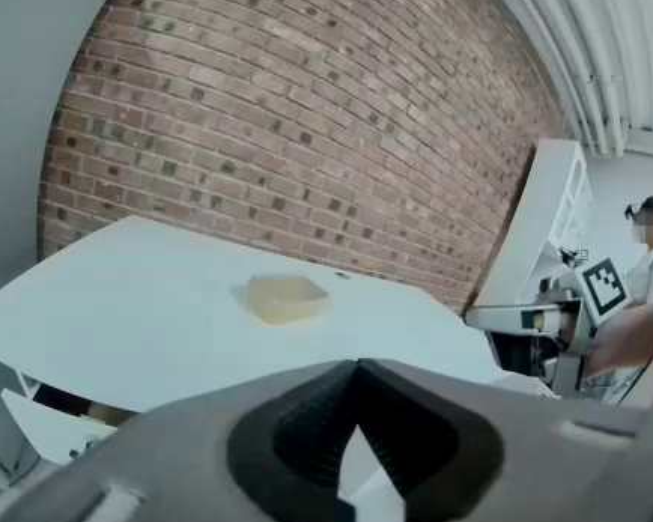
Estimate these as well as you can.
How far back from the lens is the spot at column 298, row 211?
A) 1.35 m
B) 0.45 m
C) 0.78 m
D) 0.26 m
-> C) 0.78 m
What's the distance from my viewpoint to the spot at column 423, row 257?
A) 3.32 m
B) 5.87 m
C) 1.06 m
D) 1.88 m
-> C) 1.06 m
How far is the spot at column 531, row 169 from where the picture was taken?
A) 0.69 m
B) 0.45 m
C) 1.07 m
-> C) 1.07 m
